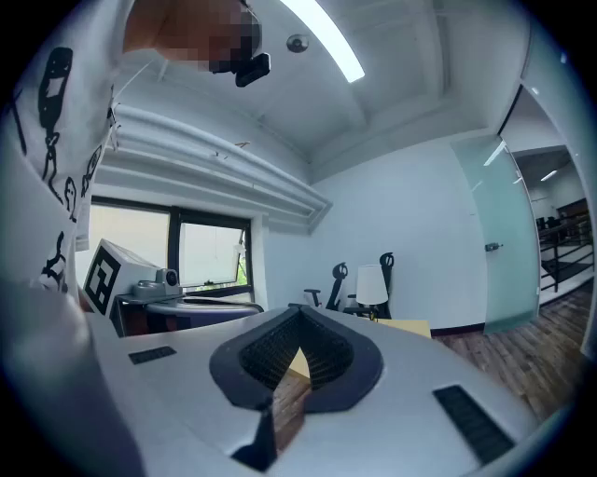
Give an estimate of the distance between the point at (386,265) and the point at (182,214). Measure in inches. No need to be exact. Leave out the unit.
86
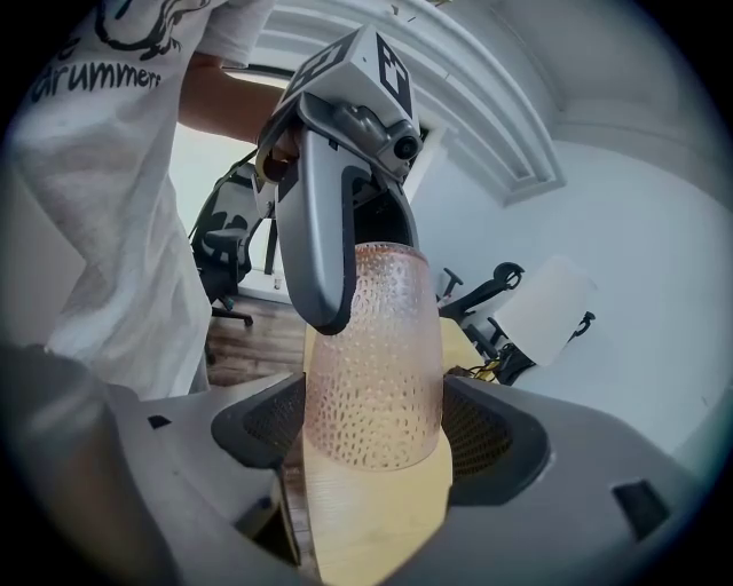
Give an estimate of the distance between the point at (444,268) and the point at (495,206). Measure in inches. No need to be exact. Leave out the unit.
32
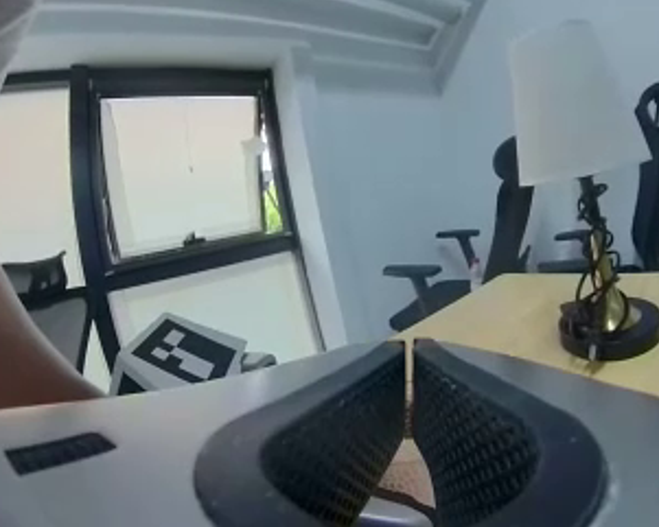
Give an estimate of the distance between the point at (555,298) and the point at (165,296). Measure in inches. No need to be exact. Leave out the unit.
60
